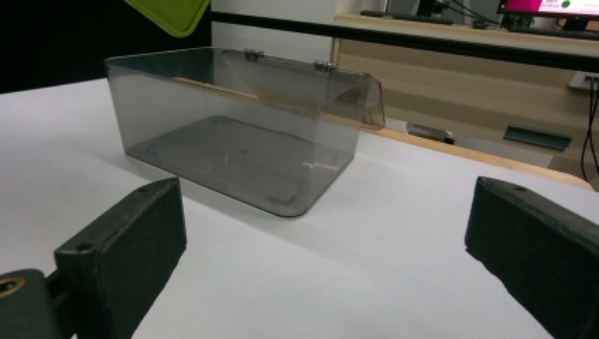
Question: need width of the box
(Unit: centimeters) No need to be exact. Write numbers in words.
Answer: twenty-five centimetres

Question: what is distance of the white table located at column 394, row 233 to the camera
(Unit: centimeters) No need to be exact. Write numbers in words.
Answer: twenty-six centimetres

